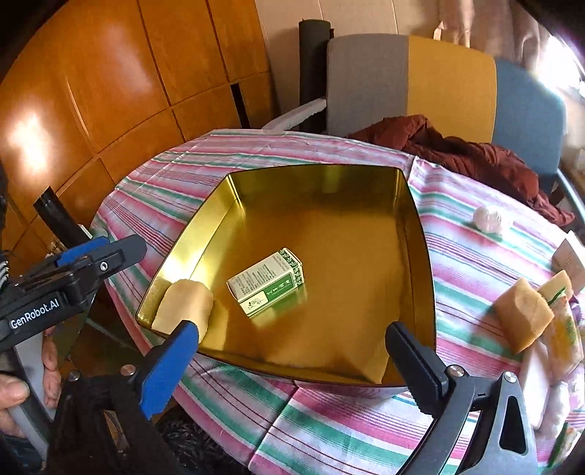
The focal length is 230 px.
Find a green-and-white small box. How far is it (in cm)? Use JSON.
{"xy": [266, 287], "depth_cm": 21.0}
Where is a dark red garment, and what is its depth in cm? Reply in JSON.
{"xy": [467, 154], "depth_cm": 38.0}
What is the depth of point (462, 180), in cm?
32.5
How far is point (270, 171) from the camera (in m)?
0.333
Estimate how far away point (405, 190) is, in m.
0.252
